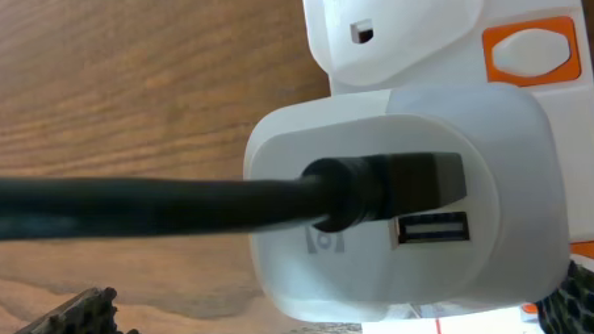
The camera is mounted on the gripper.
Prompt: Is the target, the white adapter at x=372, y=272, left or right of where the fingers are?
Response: Right

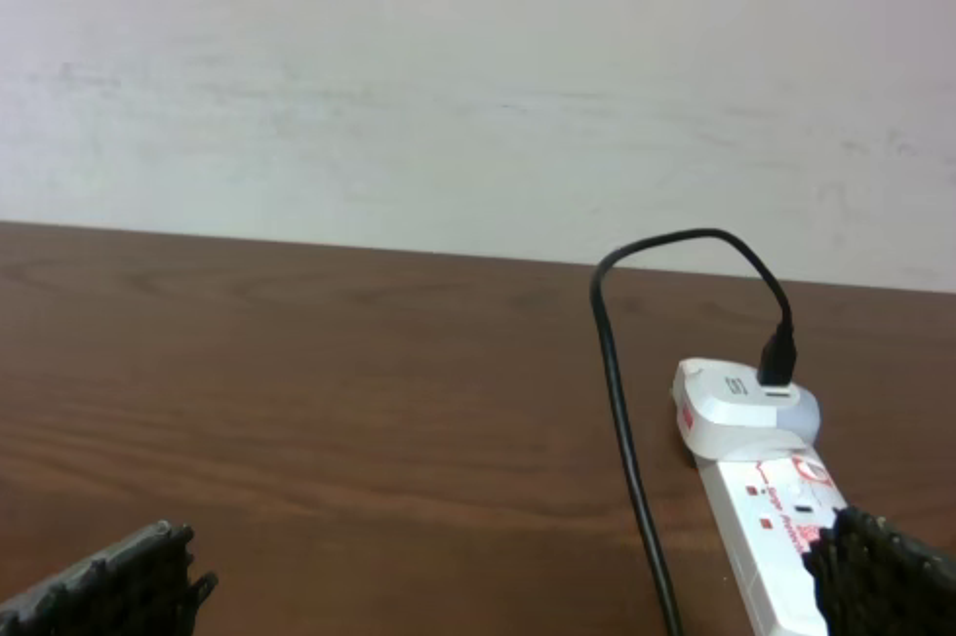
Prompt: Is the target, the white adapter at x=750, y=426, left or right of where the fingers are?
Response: Right

